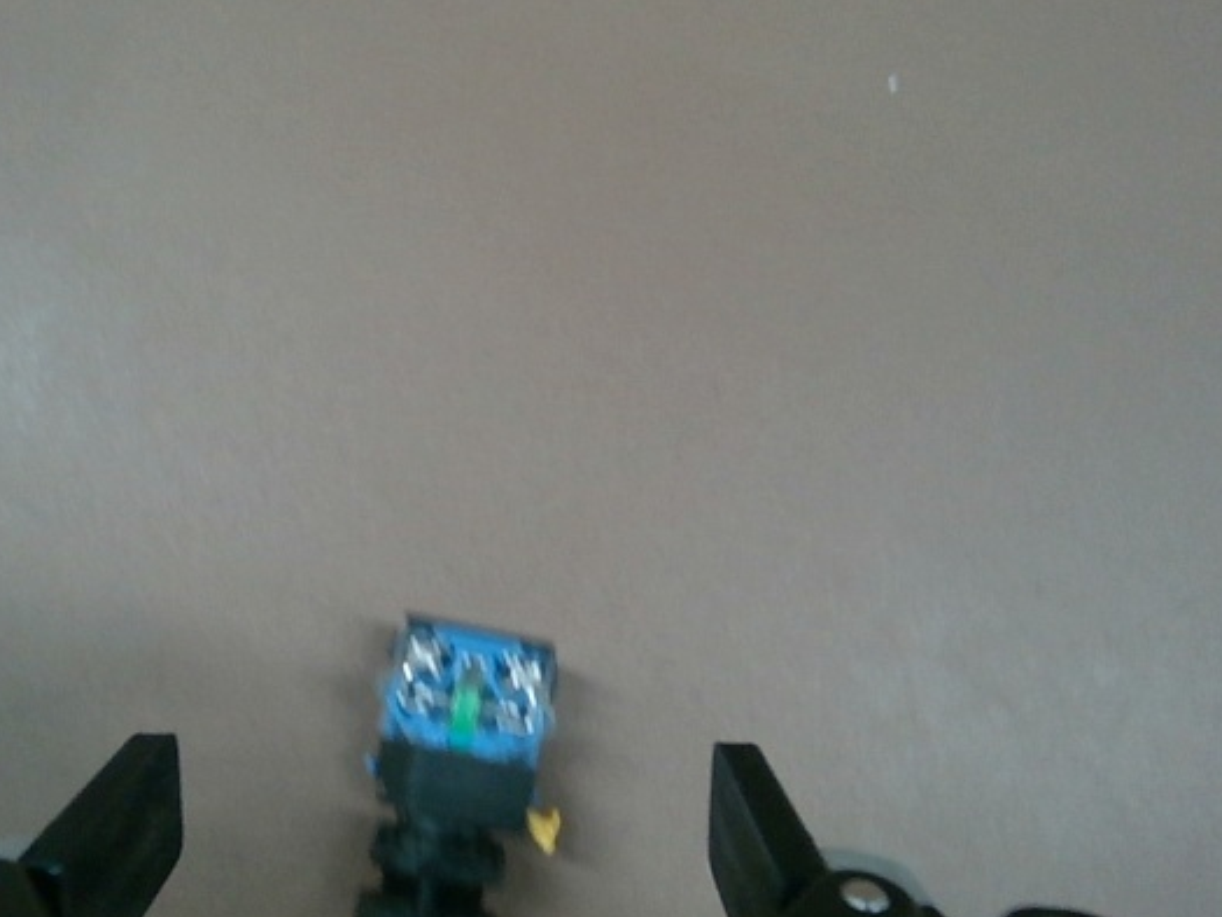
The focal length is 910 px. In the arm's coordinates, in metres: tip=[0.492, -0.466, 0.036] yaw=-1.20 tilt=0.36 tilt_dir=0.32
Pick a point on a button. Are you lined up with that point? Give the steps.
Button: pixel (458, 785)
Going straight down, the gripper lands at: (450, 789)
Offset right in the picture ≈ 0.002 m
Offset up in the picture ≈ 0.002 m
Picture right, in the arm's axes = (cos(yaw), sin(yaw)) = (cos(-1.20), sin(-1.20)) = (0.362, -0.932)
Picture up, in the arm's axes = (-sin(yaw), cos(yaw)) = (0.932, 0.362)
Move = offset right × picture right + offset up × picture up = 0.002 × (0.362, -0.932) + 0.002 × (0.932, 0.362) = (0.003, -0.001) m
Target = tip + move = (0.492, -0.466) + (0.003, -0.001) = (0.495, -0.467) m
Length of the move = √(0.003² + (-0.001)²) = 0.003 m
Lined up (within 0.02 m)? 0.003 < 0.02, so yes
